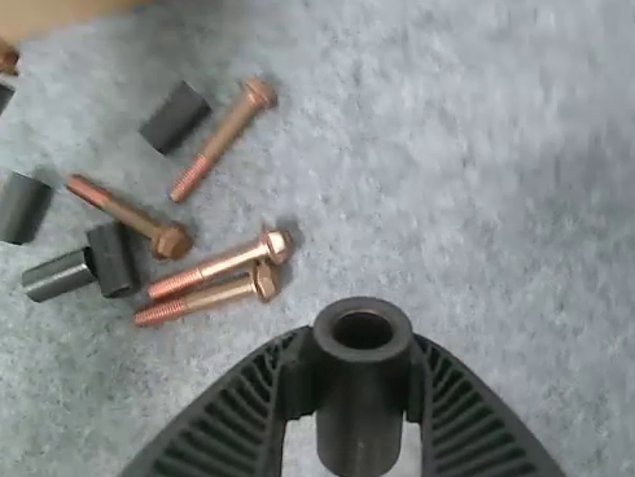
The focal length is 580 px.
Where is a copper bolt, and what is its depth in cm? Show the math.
Pixel: (258, 95)
Edges: (178, 180), (269, 84)
Size in pixels = √((269 − 178)² + (180 − 84)²) = 132 px
Real size ≈ 6.6 cm
Depth = focal length × real size ÷ size in pixels = 580 × 6.6 ÷ 132 = 29.0 cm
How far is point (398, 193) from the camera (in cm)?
28.8
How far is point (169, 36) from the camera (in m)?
0.31
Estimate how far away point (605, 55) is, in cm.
28.6
